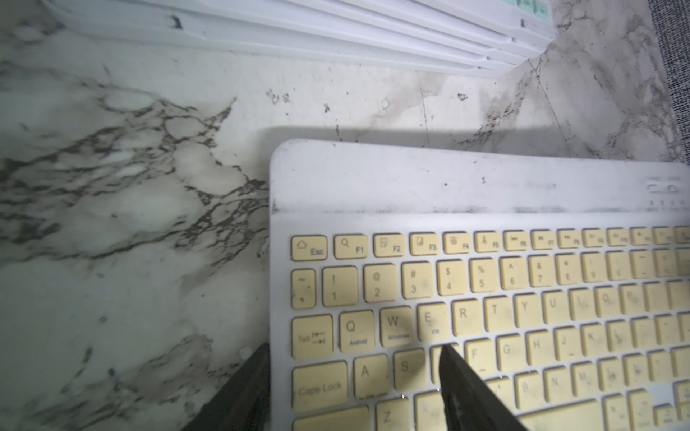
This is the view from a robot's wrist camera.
Along the tool axis, the yellow-keyed numeric keypad at (x=485, y=298) sits beyond the tool tip by 1.3cm.
To aim the arm at the yellow-keyed numeric keypad at (x=485, y=298), jog it 5.7cm right and 1.5cm up.
